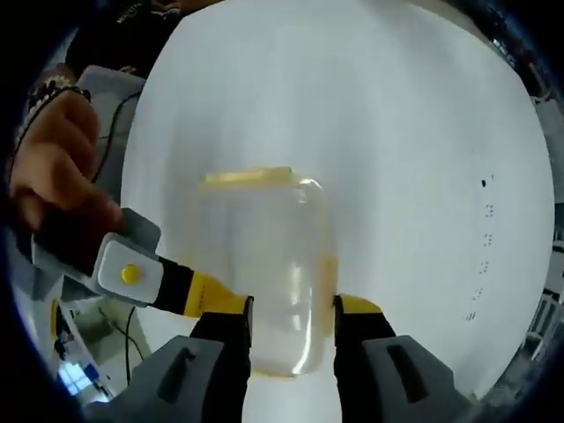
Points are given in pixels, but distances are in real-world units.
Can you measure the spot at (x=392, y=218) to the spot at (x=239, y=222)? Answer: about 166 millimeters
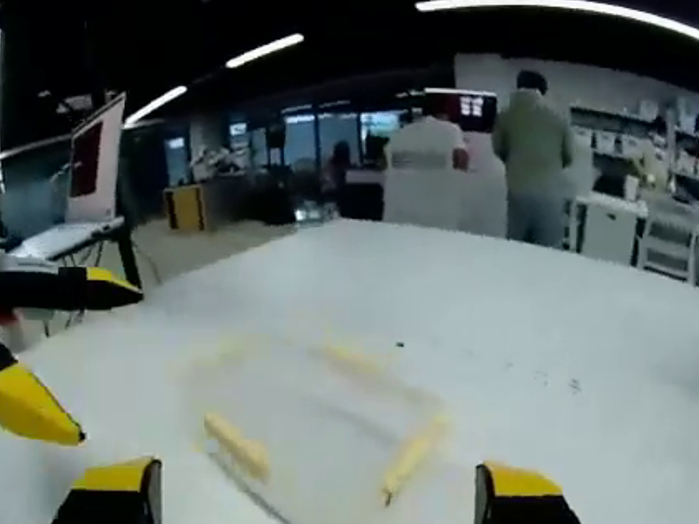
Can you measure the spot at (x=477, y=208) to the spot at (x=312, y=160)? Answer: about 3972 millimeters
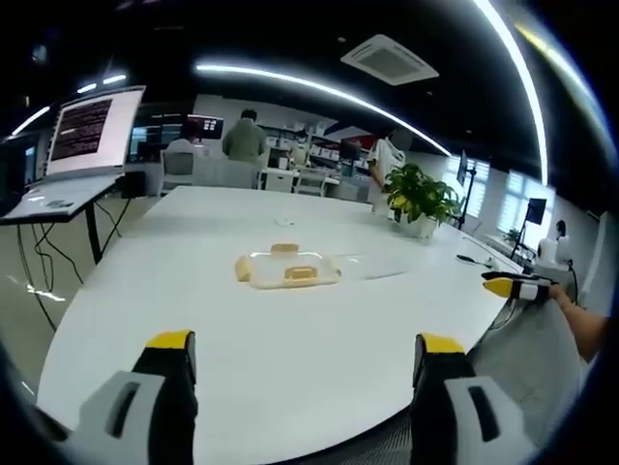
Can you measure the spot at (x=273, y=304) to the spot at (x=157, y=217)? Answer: about 494 millimeters
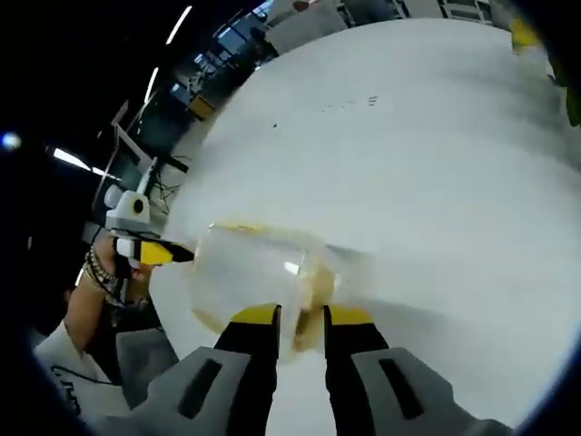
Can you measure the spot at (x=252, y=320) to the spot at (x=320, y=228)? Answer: about 150 millimeters
